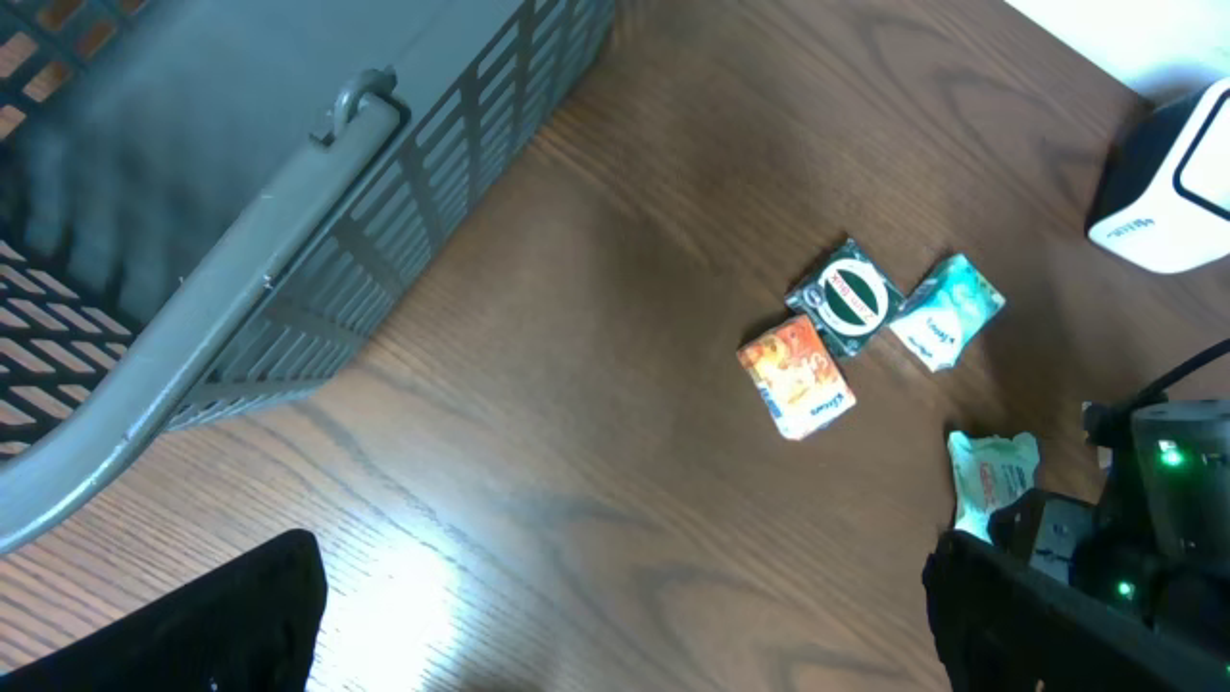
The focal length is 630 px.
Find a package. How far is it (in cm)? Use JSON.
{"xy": [788, 364], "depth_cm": 42.8}
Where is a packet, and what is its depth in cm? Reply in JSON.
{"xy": [954, 304], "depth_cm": 45.1}
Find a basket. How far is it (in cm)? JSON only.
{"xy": [206, 275], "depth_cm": 17.1}
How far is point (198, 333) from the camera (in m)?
0.168
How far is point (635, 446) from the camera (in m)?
0.438
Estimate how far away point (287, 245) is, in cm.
17.6
